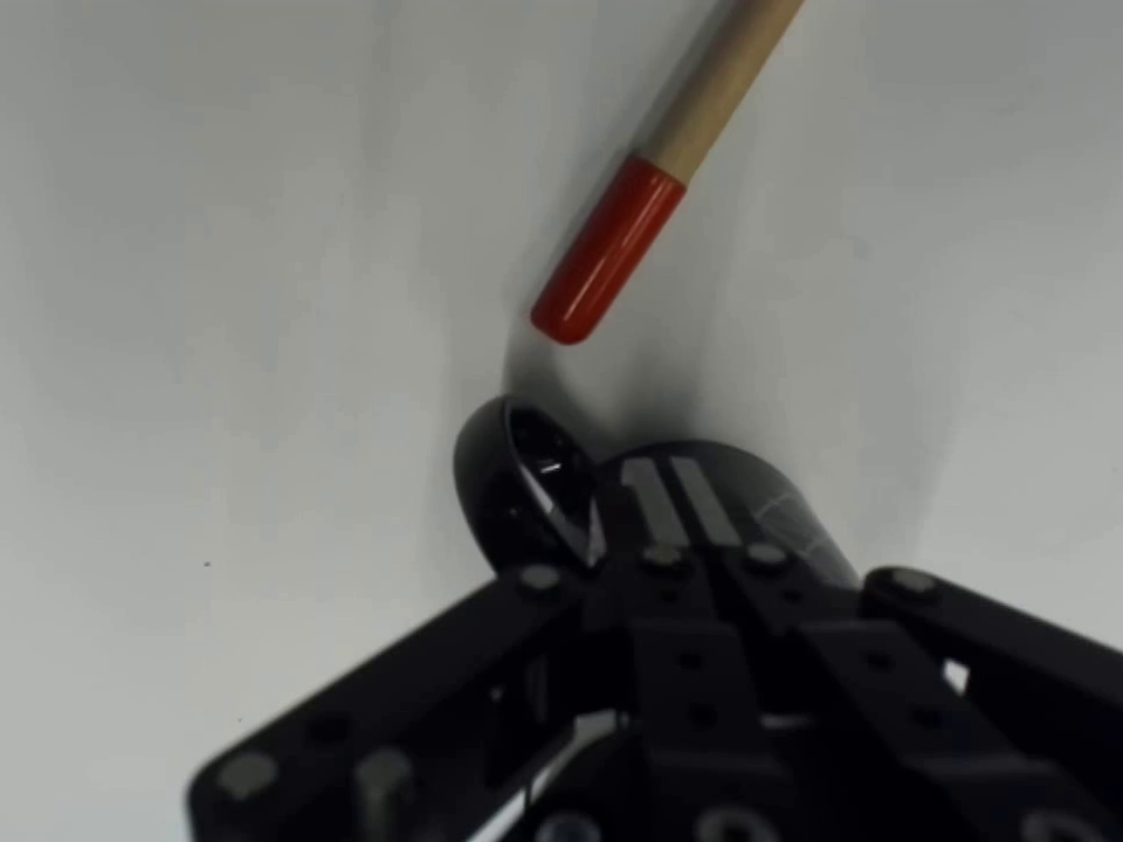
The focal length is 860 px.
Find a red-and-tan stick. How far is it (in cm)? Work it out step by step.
Position in the image: (646, 188)
Edge pixels: (643, 147), (690, 178)
Size in the image = sqrt((690 - 643)^2 + (178 - 147)^2) = 56 px
Real size ≈ 1.3 cm
Depth = focal length * real size / size in the image = 860 * 1.3 / 56 = 20.0 cm
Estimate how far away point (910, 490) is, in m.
0.239
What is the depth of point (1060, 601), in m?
0.245
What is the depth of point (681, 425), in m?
0.238
